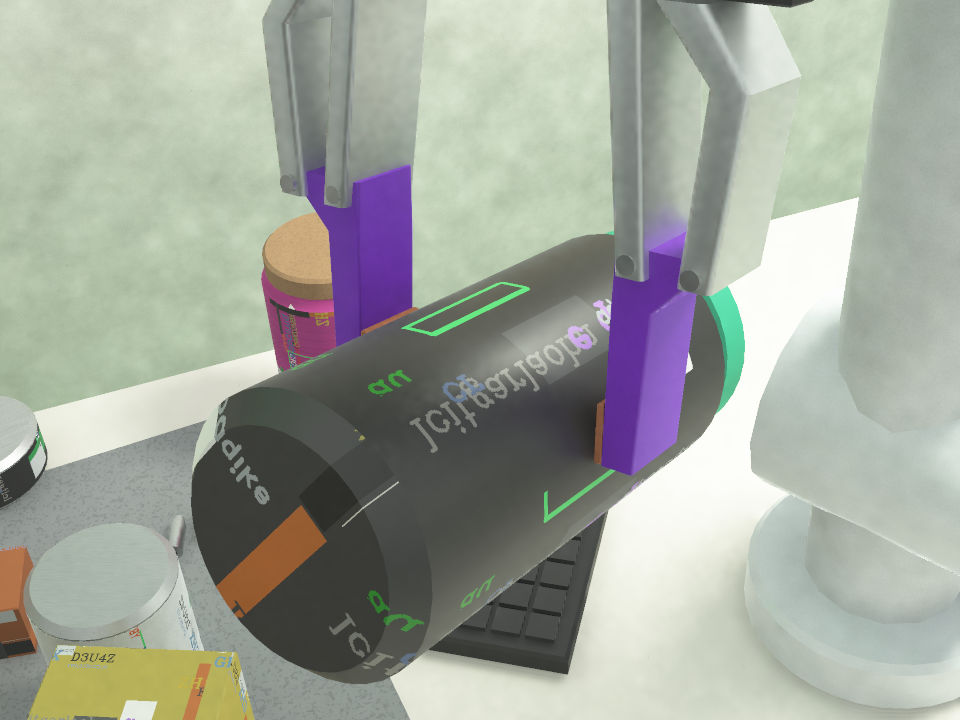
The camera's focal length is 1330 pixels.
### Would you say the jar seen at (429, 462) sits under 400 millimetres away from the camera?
Yes.

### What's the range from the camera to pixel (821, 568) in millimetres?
699 millimetres.

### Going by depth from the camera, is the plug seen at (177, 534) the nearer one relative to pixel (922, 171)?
No.

